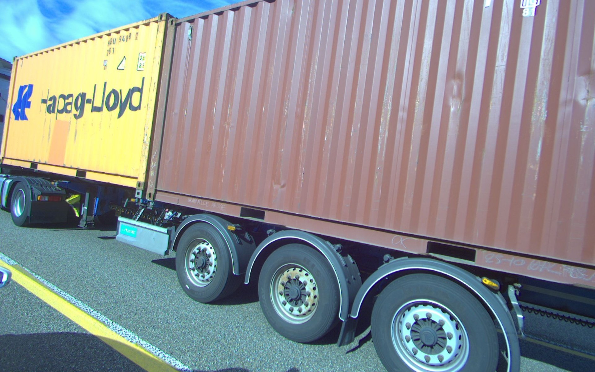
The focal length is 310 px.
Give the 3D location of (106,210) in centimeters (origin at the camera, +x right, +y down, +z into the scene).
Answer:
(-406, 33, 647)

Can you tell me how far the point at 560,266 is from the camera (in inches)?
84.1

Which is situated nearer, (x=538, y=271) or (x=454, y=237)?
(x=538, y=271)

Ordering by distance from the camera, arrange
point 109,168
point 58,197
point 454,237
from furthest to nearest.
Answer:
1. point 58,197
2. point 109,168
3. point 454,237

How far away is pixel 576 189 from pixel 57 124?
26.4 ft

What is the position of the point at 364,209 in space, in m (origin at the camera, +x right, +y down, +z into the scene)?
(0.61, 0.14, 2.85)

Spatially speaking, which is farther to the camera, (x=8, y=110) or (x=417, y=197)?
(x=8, y=110)

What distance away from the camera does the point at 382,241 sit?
275cm

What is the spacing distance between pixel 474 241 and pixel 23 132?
9180 millimetres

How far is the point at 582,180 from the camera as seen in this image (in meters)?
2.09

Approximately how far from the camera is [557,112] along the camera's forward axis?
7.07ft

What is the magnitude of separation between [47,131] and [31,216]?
1.75 meters

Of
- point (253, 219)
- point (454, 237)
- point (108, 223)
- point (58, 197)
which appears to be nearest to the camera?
point (454, 237)

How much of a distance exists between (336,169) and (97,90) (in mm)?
4817

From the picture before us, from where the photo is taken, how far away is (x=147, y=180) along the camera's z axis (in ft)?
14.7

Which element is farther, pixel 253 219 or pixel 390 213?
pixel 253 219

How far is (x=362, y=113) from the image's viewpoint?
2.86 metres

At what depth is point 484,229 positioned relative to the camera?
7.72ft

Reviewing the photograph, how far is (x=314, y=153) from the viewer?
3.12 metres

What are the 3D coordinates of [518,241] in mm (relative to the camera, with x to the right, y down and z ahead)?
(1606, 331, 2237)

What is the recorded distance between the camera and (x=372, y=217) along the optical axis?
278cm

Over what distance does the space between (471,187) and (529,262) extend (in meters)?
0.64

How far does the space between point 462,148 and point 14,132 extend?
928 cm
